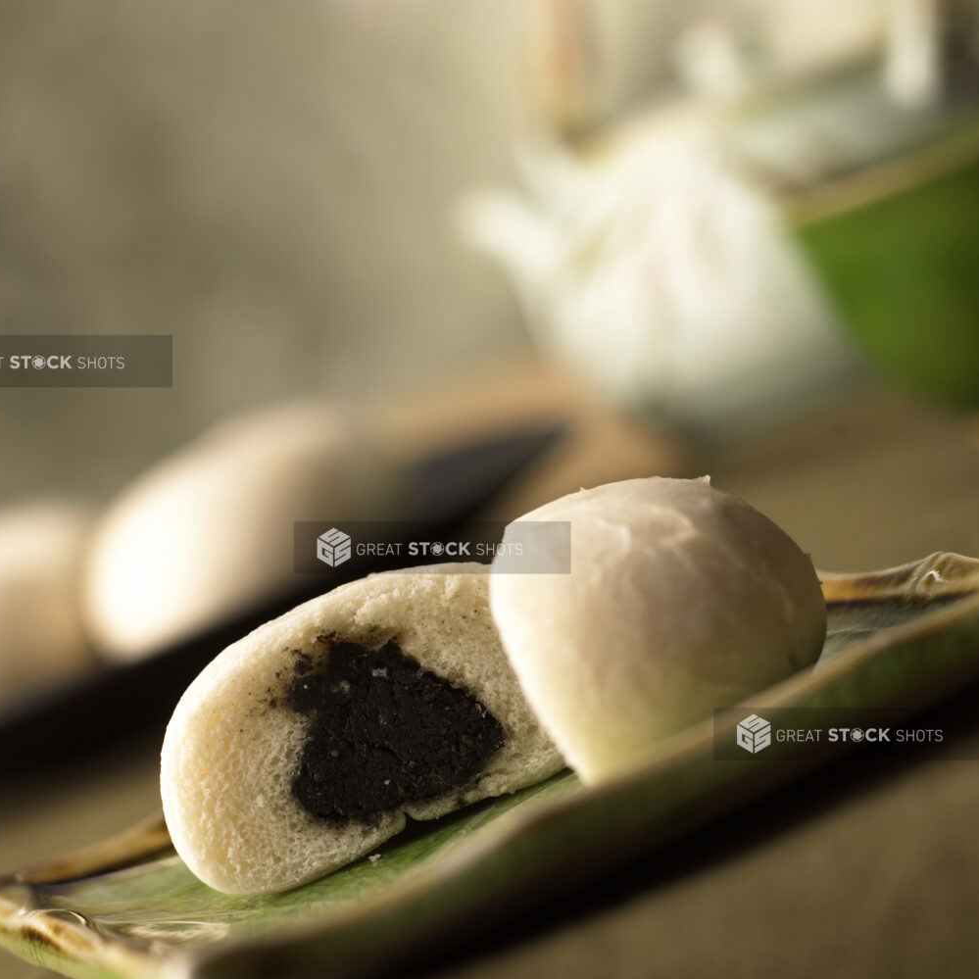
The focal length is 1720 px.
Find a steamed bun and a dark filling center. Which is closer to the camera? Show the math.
Steamed bun: at (656, 615), depth ≈ 24.0 cm
Dark filling center: at (383, 732), depth ≈ 27.8 cm
Comparison: 24.0 < 27.8
Answer: steamed bun
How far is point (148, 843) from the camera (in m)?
0.30
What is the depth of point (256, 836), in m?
0.27
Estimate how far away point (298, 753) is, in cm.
27.9
